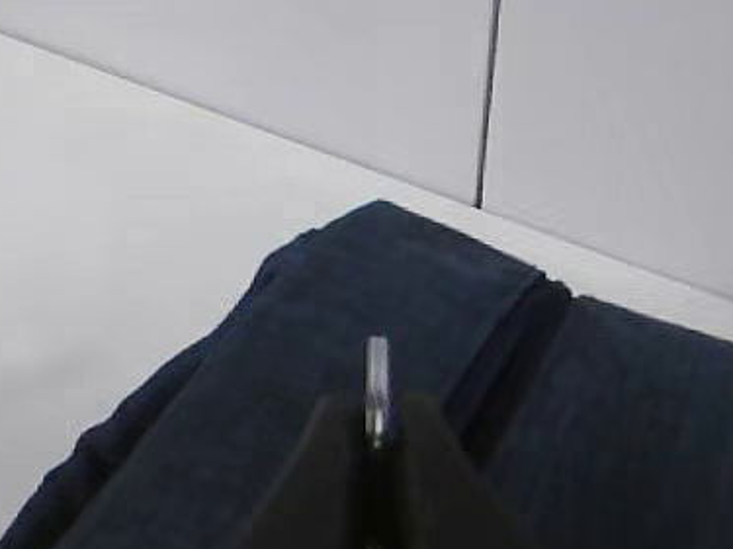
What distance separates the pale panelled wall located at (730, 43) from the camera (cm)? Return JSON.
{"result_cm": 36.9}
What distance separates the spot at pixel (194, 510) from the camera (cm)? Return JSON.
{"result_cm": 15.9}
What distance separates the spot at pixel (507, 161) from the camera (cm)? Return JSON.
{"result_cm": 47.0}
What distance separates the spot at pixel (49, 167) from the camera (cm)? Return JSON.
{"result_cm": 54.9}
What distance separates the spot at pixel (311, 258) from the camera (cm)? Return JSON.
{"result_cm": 20.0}
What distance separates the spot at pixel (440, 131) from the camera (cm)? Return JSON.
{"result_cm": 48.1}
